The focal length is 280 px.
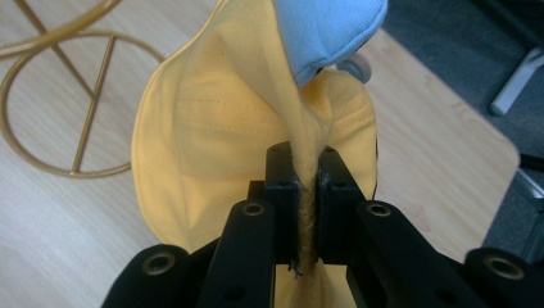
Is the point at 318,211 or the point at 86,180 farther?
the point at 86,180

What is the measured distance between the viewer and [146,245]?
0.253 m

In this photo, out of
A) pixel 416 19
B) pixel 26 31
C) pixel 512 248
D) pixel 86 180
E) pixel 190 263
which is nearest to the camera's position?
pixel 190 263

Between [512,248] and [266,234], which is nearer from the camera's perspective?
[266,234]

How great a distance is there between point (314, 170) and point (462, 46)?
5.231ft

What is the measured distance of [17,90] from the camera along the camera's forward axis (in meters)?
0.266

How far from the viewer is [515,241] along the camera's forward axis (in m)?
1.154

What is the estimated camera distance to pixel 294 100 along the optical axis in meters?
0.093

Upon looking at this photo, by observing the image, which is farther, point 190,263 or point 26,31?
point 26,31

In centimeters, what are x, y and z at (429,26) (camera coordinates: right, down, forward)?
(74.0, -59.8, 130.0)

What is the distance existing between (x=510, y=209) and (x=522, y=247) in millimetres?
153

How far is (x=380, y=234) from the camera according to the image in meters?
0.063

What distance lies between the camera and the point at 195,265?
0.063 m

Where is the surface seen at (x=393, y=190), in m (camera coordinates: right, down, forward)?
(0.141, 0.043, 0.323)

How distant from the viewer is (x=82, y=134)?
26.5 cm

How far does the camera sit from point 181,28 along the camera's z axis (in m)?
0.323

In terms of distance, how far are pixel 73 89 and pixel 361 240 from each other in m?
0.316

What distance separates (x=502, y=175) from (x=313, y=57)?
40.4 cm

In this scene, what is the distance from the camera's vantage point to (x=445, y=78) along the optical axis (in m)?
1.232

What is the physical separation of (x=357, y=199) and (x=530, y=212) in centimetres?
159.8

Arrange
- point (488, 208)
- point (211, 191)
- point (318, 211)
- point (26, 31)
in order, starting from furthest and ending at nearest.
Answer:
point (488, 208) → point (26, 31) → point (211, 191) → point (318, 211)

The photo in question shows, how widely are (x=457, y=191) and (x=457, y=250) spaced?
70 mm

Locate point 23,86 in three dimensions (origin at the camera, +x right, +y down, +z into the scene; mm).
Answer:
(-240, -65, 268)
